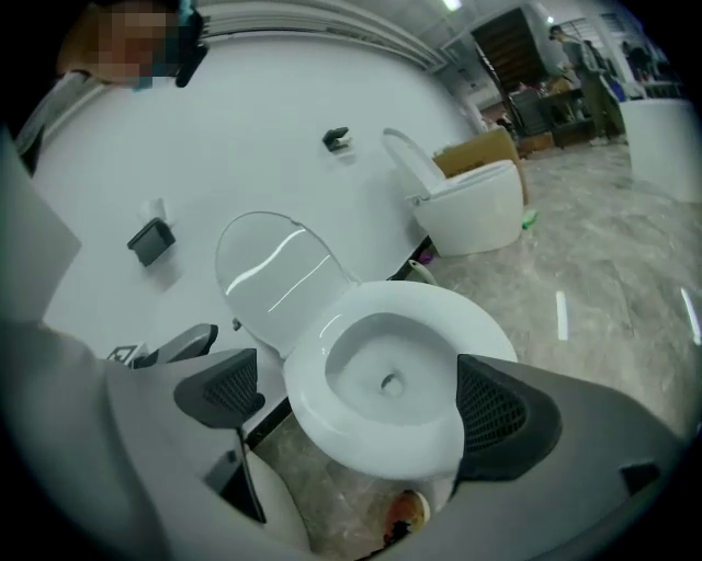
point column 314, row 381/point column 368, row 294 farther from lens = Point column 368, row 294
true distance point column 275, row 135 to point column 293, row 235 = 76.1 cm
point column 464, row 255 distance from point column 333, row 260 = 93.7 cm
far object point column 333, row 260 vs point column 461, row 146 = Point column 461, row 146
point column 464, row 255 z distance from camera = 100.3 cm
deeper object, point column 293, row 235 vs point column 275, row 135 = Point column 275, row 135
